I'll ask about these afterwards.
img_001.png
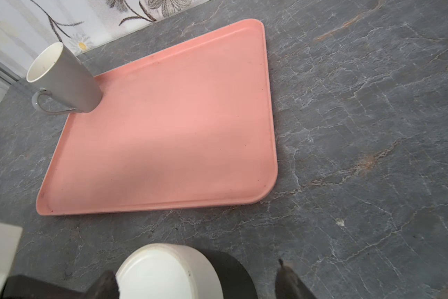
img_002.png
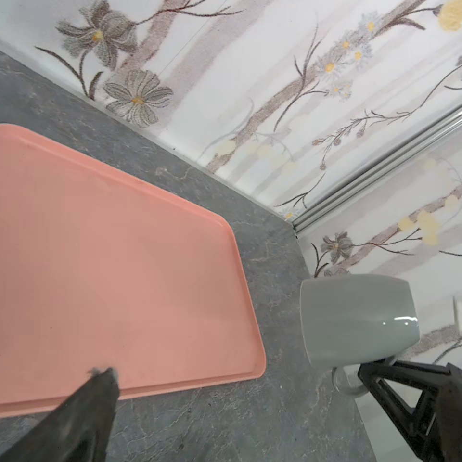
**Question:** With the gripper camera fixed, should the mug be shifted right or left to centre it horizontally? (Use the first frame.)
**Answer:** right

